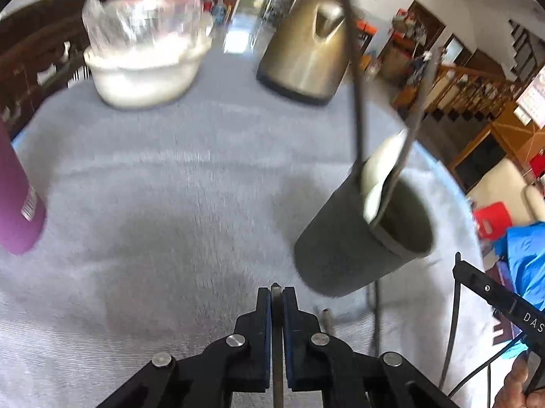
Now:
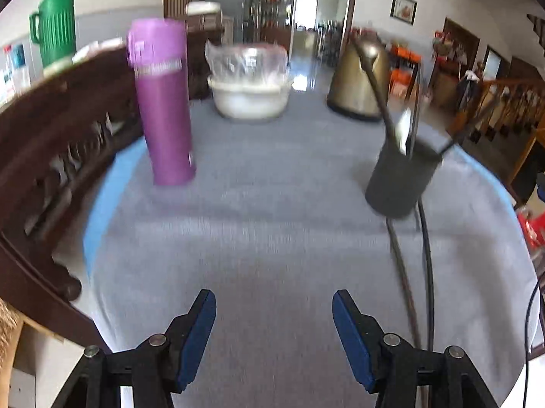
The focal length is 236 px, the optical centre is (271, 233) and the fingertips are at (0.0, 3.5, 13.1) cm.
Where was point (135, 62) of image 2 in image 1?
out of view
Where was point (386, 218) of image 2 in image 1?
[320, 296]
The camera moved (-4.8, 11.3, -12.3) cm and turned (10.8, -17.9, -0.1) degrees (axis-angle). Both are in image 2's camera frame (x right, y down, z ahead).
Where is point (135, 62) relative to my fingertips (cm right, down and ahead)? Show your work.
Same point in image 1: out of view, so can't triangulate
Estimated depth ≈ 16.4 cm
Right of the camera ≈ -14.0 cm
Down from the camera ≈ -17.7 cm
Offset = (right, down, depth) − fingertips = (-14.0, -17.7, 16.4) − (0.0, 3.5, 13.1) = (-14.0, -21.2, 3.3) cm
Between the fingers? no
